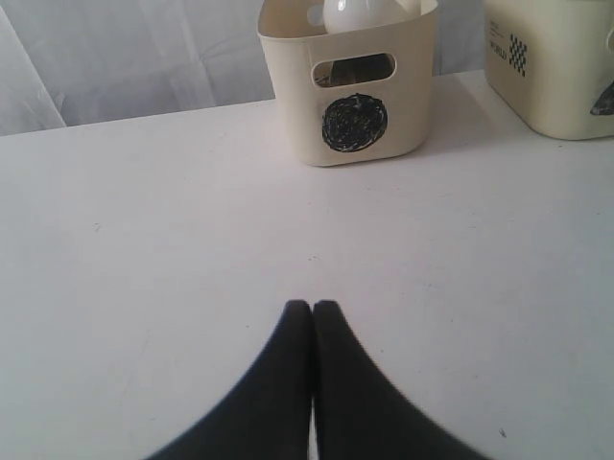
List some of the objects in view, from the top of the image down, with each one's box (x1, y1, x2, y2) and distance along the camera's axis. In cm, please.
beige plastic storage bin: [259, 0, 437, 166], 45.3 cm
beige plastic storage bin: [485, 0, 614, 140], 44.8 cm

